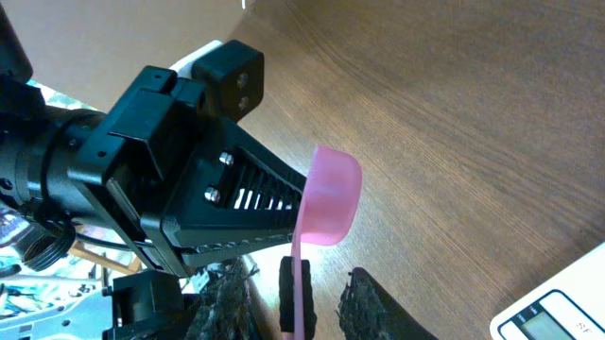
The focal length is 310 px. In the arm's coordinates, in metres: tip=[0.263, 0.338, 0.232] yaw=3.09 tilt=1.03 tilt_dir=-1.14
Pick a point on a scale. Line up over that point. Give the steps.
Scale: at (558, 313)
Spot straight below the gripper: (468, 301)
Gap right in the image ≈ 0.060 m
Gap up in the image ≈ -0.008 m
Image right, in the arm's axes = (cos(yaw), sin(yaw)) = (cos(3.09), sin(3.09)) = (-0.999, 0.052)
Image up, in the arm's axes = (-sin(yaw), cos(yaw)) = (-0.052, -0.999)
Move = gap right * image right + gap up * image up = 0.060 * (-0.999, 0.052) + (-0.008) * (-0.052, -0.999) = (-0.060, 0.011) m
Goal = tip + move = (0.263, 0.338) + (-0.060, 0.011) = (0.203, 0.349) m
Length of the move = sqrt((-0.060)^2 + 0.011^2) = 0.061 m
Lined up before moving (within 0.02 m)? 0.061 >= 0.02, so no
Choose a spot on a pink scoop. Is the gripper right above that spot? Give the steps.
Pink scoop: at (333, 187)
Spot straight below the gripper: (468, 301)
Gap right in the image ≈ -0.001 m
Gap up in the image ≈ 0.039 m
Image right, in the arm's axes = (cos(yaw), sin(yaw)) = (cos(3.09), sin(3.09)) = (-0.999, 0.052)
Image up, in the arm's axes = (-sin(yaw), cos(yaw)) = (-0.052, -0.999)
Move = gap right * image right + gap up * image up = -0.001 * (-0.999, 0.052) + 0.039 * (-0.052, -0.999) = (-0.001, -0.039) m
Goal = tip + move = (0.263, 0.338) + (-0.001, -0.039) = (0.262, 0.299) m
Length of the move = sqrt((-0.001)^2 + (-0.039)^2) = 0.039 m
Lined up (within 0.02 m)? 0.039 >= 0.02, so no
